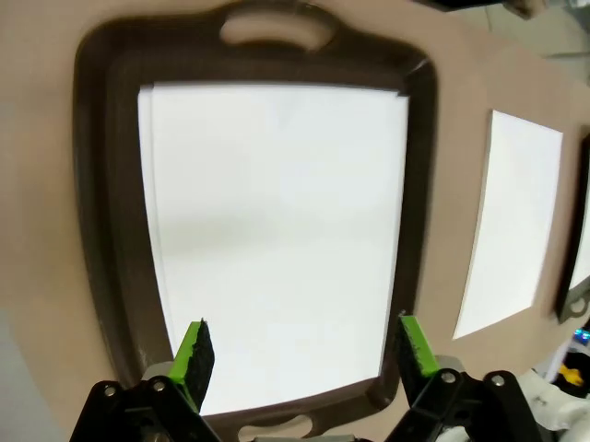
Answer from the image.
<question>What's the camera-distance offset of point (376, 234) beyond the dark brown tray at (97, 230)? (in centimetres) Just the number.</question>
<answer>8.7</answer>
